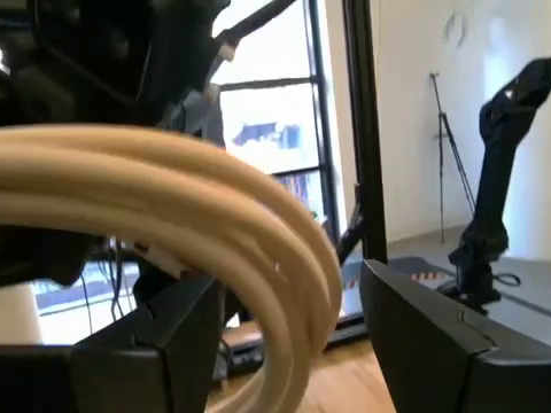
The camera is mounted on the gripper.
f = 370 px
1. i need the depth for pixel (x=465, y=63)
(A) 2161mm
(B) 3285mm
(B)
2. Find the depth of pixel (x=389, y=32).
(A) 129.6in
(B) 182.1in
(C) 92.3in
(A)
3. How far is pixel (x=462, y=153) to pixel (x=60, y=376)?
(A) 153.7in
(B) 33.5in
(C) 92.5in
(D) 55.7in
(A)
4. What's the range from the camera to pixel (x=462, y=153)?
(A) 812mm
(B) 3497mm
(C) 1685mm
(B)
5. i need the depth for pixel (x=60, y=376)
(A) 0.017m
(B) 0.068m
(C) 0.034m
(C)
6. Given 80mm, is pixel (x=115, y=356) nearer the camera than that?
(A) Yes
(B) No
(A)
